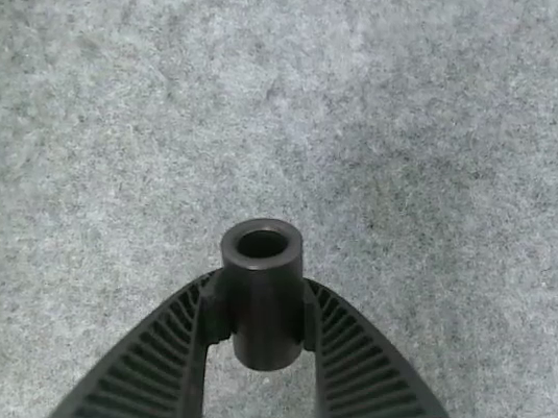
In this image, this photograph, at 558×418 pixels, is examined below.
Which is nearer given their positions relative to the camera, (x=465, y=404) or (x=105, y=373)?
(x=105, y=373)

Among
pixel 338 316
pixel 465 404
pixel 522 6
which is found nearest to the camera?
pixel 338 316

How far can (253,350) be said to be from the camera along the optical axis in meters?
0.125

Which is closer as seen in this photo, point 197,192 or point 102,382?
point 102,382

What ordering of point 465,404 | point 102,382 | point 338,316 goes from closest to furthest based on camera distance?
point 102,382
point 338,316
point 465,404

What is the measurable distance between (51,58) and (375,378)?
23.1 centimetres

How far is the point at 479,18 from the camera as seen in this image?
24.0 cm

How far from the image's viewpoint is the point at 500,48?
0.237m

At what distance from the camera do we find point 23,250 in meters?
0.231

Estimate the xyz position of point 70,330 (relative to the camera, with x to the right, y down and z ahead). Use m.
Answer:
(-0.098, 0.058, 0.225)

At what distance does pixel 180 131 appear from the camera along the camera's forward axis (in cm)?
23.7

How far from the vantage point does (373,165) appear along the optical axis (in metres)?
0.231

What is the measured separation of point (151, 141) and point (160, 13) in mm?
68

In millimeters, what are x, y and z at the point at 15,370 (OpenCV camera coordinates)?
(-123, 76, 224)

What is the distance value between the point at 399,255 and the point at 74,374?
0.163 m

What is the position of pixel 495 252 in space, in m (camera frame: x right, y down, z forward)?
(0.104, 0.021, 0.224)

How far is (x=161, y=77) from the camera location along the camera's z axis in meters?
0.241

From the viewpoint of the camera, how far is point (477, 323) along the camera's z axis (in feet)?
0.719

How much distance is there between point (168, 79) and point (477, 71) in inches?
6.15

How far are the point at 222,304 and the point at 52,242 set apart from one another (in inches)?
5.75

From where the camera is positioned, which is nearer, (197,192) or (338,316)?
(338,316)

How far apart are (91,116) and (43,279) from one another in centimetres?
8.3

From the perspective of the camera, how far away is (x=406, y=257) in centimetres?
22.5
